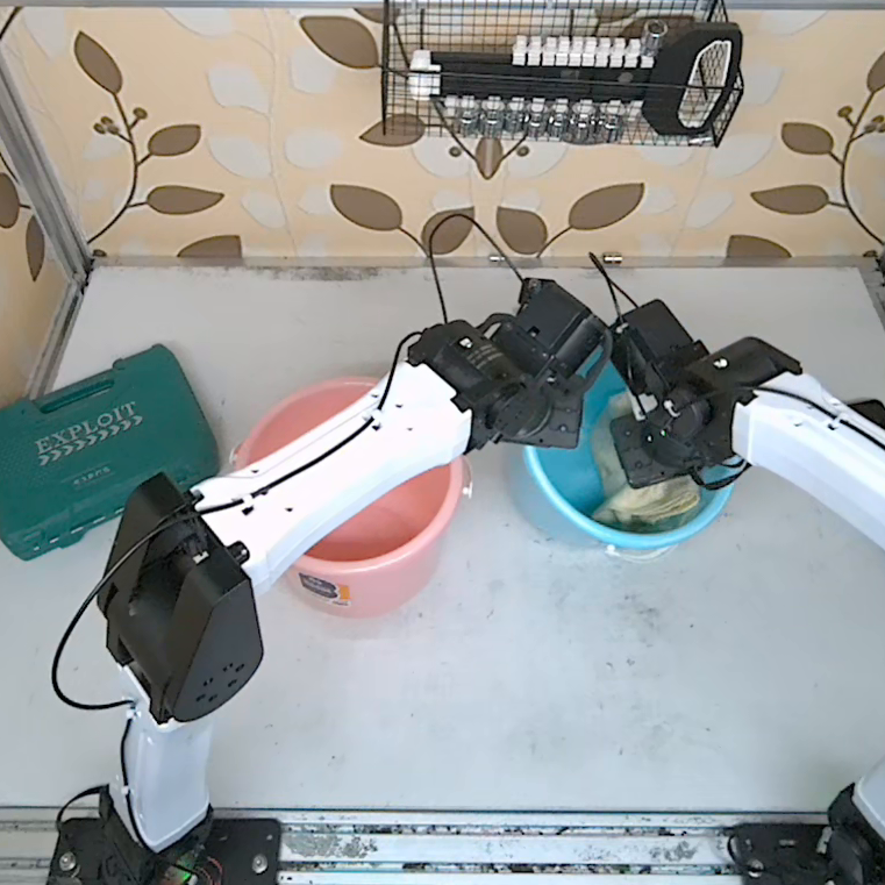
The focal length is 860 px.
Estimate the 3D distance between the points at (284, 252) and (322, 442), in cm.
77.0
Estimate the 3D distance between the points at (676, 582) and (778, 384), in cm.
39.5
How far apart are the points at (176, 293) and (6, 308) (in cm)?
22.9
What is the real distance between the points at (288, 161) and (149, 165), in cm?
18.6
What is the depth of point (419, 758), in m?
0.823
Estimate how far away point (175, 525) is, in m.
0.511
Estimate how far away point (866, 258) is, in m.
1.266
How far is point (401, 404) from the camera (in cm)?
55.1
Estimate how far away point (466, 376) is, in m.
0.575
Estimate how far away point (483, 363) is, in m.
0.578
